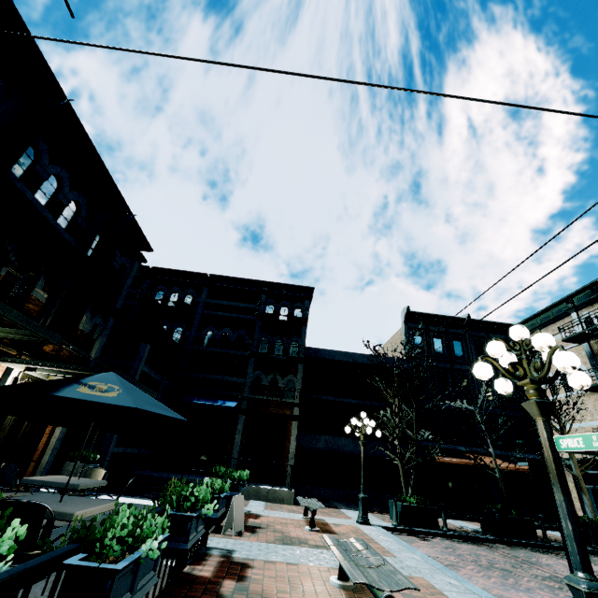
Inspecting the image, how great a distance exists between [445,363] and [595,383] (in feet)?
28.0

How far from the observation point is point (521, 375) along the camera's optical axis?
407 cm

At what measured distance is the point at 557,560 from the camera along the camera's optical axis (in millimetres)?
9062

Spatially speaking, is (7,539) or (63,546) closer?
(7,539)

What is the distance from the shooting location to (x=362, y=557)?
4250 mm

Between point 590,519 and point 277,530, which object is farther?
point 590,519

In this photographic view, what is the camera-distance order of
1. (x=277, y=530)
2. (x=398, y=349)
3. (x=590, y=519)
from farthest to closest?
1. (x=398, y=349)
2. (x=590, y=519)
3. (x=277, y=530)

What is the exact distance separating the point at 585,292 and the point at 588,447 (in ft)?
62.8

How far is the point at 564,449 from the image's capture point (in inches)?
137

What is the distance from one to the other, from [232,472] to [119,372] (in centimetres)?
419

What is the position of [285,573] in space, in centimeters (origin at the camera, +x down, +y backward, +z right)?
(462, -504, -23)

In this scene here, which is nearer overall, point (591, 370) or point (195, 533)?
point (195, 533)

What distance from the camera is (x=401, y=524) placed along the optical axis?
1084 centimetres

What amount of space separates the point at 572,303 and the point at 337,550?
67.9ft

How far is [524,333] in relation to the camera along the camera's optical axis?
4.25 m

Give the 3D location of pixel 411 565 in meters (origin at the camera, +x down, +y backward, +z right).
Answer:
(5.51, -6.18, 2.33)

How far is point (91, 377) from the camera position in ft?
14.4

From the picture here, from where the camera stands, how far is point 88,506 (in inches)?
156

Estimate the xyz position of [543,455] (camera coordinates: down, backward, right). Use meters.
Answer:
(2.10, -4.01, 3.28)

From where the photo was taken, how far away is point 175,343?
52.2 ft

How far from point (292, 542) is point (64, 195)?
11.5 meters

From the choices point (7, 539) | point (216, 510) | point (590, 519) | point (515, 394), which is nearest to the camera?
point (7, 539)

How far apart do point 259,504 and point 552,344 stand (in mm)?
12525
